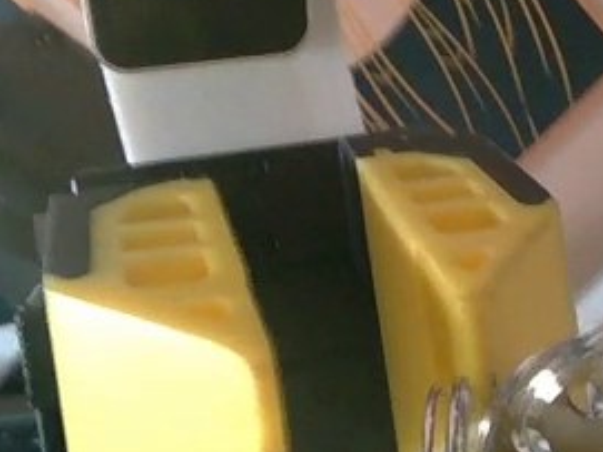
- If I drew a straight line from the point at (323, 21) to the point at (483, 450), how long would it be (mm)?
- 106 mm
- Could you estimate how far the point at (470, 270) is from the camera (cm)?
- 11.1 cm
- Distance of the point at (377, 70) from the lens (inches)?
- 29.9 in
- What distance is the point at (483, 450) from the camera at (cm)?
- 10.1 cm
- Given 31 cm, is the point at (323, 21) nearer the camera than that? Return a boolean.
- true
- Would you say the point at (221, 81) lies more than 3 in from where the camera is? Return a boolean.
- true
